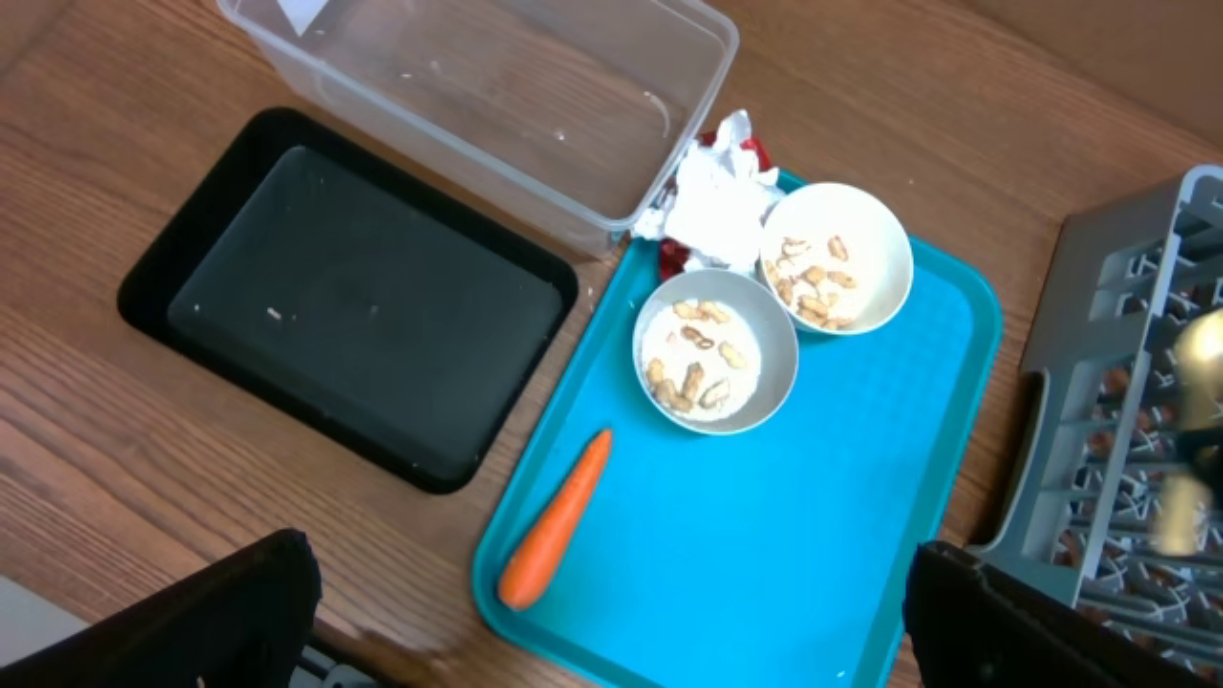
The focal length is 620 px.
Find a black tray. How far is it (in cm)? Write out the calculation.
Pixel: (325, 279)
Edge pixels: (188, 203), (521, 391)
Size in pixels = sqrt((521 - 188)**2 + (391 - 203)**2) = 382 px
Physical size ~ 27.4 cm
Distance from the camera = focal length * physical size / size in pixels = 620 * 27.4 / 382 = 44.5 cm
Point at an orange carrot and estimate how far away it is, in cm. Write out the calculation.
Pixel: (532, 564)
Edge pixels: (509, 607), (610, 431)
Size in pixels = sqrt((610 - 509)**2 + (607 - 431)**2) = 203 px
Physical size ~ 13.6 cm
Distance from the camera = focal length * physical size / size in pixels = 620 * 13.6 / 203 = 41.5 cm
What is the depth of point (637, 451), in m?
0.465
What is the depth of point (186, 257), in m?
0.448
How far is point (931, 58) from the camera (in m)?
0.573
